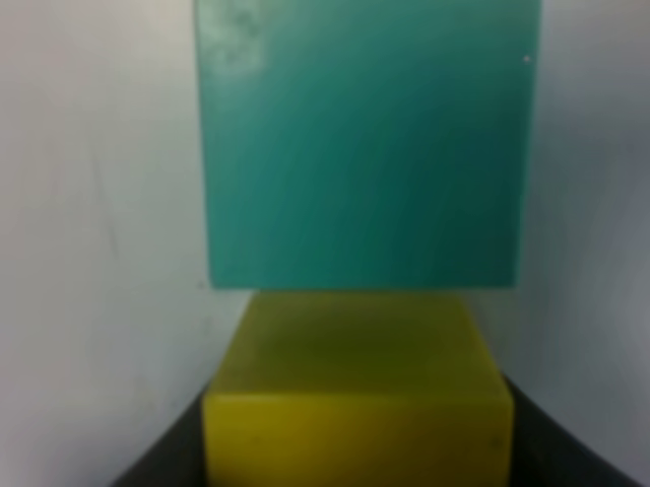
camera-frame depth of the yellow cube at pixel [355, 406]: 9cm.
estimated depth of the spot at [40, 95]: 11cm.
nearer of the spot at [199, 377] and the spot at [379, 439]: The spot at [379, 439].
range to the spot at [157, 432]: 11cm.
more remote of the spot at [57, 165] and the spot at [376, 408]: The spot at [57, 165].
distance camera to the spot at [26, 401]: 13cm.
